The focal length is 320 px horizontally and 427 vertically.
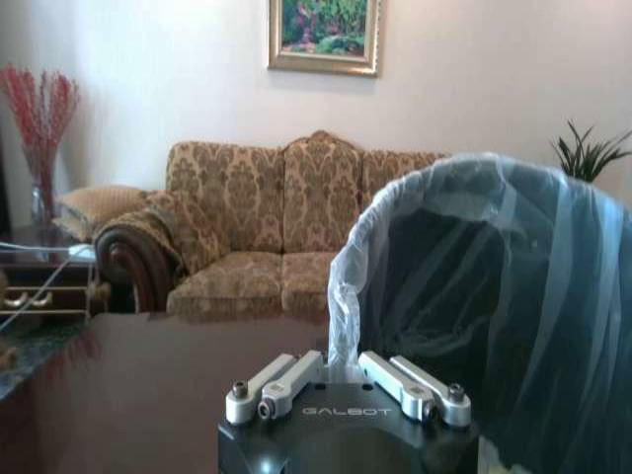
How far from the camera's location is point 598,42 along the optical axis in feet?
8.52

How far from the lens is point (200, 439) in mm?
632

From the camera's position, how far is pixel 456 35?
2.45 metres

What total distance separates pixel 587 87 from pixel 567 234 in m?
3.23

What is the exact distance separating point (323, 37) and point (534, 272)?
2358 mm

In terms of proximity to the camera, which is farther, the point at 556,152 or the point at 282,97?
the point at 556,152

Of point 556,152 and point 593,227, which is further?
point 556,152

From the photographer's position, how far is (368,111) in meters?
2.45

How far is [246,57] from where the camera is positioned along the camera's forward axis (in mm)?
2309

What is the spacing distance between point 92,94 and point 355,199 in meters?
1.90

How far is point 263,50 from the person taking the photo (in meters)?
2.32

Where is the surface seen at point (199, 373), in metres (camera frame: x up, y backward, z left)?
(-0.262, -0.832, 0.312)

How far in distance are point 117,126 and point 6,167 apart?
2.526 ft

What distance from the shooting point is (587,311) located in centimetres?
25.5

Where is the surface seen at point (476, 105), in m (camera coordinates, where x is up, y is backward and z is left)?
(0.792, -2.533, -1.233)

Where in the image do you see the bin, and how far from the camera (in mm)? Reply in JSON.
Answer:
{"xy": [494, 296], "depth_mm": 288}

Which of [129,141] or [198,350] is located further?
[129,141]

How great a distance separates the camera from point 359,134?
97.00 inches
